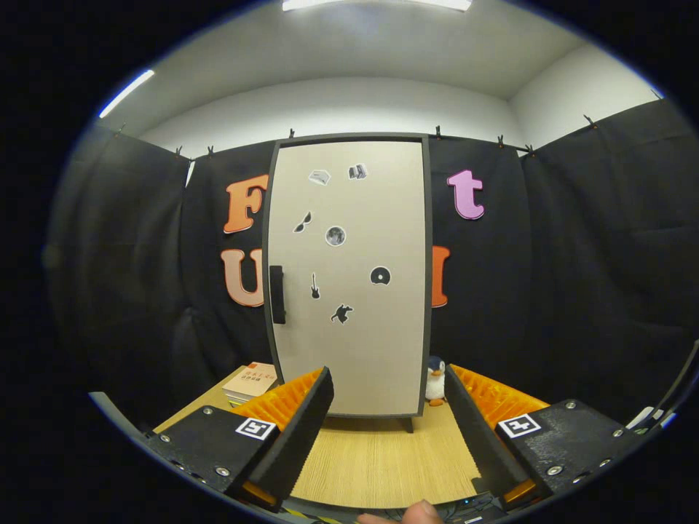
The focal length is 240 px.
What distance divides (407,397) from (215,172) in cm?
154.4

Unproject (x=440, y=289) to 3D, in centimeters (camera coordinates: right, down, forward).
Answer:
(41.8, 14.5, 104.2)

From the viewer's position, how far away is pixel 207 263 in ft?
3.690

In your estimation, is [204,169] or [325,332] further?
[204,169]

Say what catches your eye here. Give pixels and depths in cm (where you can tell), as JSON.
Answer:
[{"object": "wooden tabletop", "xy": [378, 466]}, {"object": "dark handle", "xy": [277, 294], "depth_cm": 50.2}, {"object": "shoe cabinet", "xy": [349, 276], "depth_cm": 49.8}, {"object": "toy penguin", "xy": [435, 380]}]

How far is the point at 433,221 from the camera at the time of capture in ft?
3.440

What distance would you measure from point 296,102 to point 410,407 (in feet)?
6.511

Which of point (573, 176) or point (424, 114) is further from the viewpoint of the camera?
point (424, 114)

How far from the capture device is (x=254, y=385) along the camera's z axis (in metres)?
0.625

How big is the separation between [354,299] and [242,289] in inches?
31.95

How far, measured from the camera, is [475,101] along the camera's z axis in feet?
3.990

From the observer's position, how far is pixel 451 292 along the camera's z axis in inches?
40.67

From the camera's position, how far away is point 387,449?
16.89 inches

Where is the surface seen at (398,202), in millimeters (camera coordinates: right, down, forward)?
(102, -147, 488)

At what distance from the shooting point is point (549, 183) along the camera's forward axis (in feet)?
2.423

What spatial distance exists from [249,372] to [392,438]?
1.774 ft

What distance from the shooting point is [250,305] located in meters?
1.094

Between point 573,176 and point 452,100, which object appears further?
point 452,100
